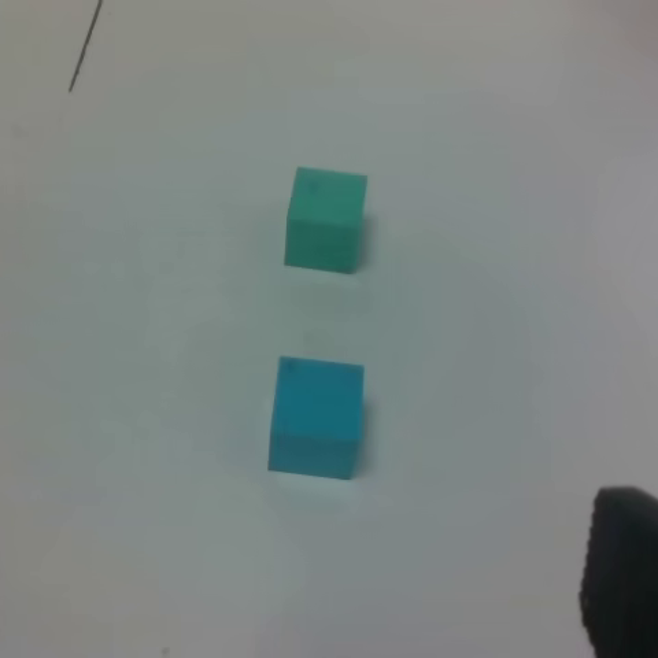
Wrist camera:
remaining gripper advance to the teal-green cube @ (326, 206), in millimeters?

360 millimeters.

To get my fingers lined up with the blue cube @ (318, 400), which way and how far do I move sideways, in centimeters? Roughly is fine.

Right: 4 centimeters.

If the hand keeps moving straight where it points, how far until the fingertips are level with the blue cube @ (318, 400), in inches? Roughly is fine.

10 inches.

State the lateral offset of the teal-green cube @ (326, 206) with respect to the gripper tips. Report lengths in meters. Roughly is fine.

Right: 0.05 meters.

